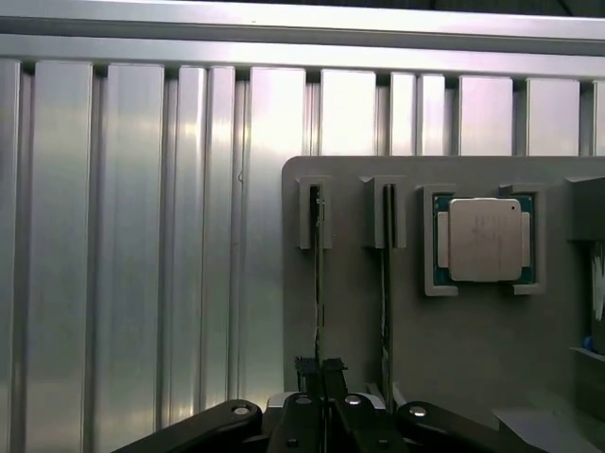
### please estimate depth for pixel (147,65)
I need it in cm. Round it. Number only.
21

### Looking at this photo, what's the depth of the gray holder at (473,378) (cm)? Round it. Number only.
20

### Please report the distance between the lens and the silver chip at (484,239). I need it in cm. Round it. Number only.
19

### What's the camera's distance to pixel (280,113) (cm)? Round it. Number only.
21

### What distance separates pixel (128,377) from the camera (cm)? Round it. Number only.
20

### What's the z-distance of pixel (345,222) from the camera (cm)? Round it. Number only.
20

